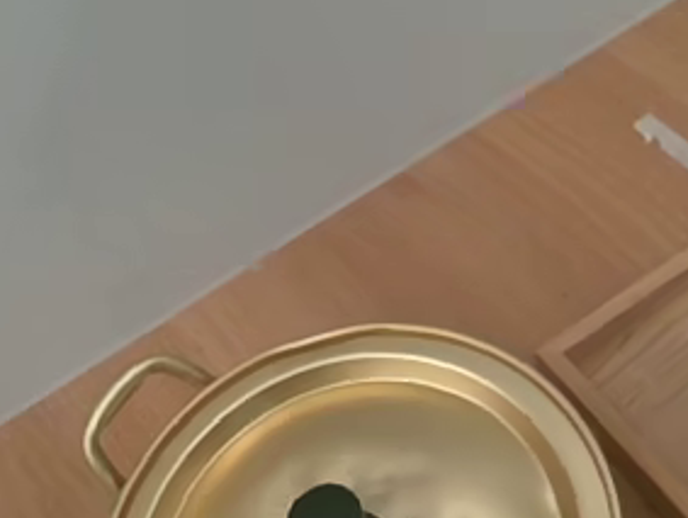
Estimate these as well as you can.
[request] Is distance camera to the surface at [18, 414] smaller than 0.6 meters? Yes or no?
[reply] Yes
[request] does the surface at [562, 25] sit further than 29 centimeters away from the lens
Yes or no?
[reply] Yes
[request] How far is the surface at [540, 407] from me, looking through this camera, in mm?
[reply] About 303 millimeters.
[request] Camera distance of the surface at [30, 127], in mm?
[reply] The surface at [30, 127] sits about 380 millimeters away.
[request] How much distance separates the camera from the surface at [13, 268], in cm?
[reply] The camera is 41.4 centimeters from the surface at [13, 268].
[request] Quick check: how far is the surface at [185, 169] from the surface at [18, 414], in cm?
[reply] The distance is about 14.8 centimeters.
